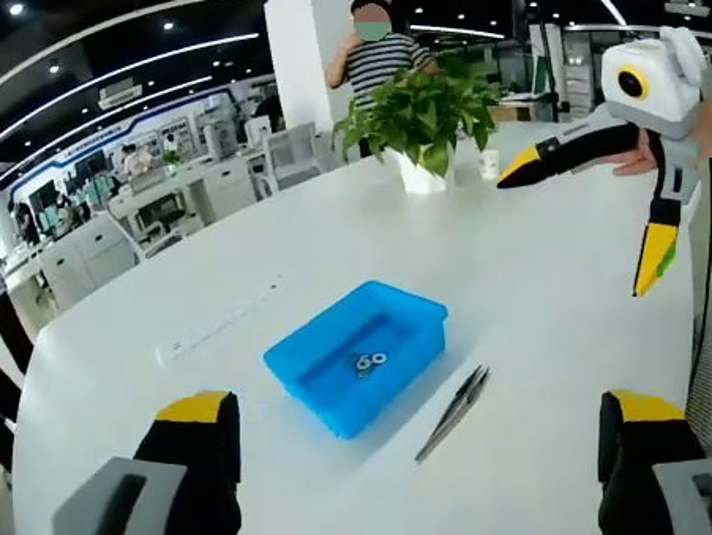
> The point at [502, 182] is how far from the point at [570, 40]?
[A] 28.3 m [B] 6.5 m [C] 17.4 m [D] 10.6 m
B
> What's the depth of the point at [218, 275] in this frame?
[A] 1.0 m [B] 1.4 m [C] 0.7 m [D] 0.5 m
C
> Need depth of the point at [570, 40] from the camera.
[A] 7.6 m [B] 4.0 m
B
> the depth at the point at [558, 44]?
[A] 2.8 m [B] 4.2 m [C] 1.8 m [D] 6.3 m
B
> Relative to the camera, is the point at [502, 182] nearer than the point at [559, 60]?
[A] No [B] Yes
B
